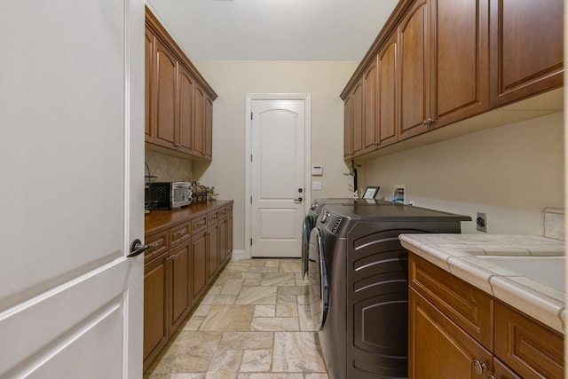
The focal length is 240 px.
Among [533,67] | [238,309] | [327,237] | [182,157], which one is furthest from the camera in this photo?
[182,157]

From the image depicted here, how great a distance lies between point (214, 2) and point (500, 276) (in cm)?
288

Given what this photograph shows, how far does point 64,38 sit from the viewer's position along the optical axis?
0.59m

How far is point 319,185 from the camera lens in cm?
356

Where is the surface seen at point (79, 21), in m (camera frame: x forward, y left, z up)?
(0.63, 0.53, 0.43)

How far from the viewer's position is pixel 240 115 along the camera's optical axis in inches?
139

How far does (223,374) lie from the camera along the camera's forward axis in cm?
146

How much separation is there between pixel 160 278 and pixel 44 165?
3.58 feet

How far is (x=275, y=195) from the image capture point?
3.58m

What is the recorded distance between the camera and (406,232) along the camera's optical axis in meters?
1.29

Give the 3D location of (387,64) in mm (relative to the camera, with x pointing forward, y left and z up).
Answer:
(2004, -847, 1025)

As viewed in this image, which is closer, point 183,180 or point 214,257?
point 214,257

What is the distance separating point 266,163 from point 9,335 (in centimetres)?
318

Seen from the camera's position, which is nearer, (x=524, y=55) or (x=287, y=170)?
(x=524, y=55)

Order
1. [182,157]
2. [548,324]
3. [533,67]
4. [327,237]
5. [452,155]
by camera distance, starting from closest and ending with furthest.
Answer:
[548,324] → [533,67] → [327,237] → [452,155] → [182,157]

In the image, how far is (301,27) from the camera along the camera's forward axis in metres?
2.69

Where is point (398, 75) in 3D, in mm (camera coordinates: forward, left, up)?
(1807, -842, 846)

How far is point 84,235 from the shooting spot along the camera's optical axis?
0.66 meters

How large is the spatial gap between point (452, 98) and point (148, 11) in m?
2.08

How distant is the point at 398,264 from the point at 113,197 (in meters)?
1.30

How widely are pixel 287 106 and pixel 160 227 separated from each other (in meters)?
2.69

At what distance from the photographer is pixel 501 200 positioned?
1.28 metres
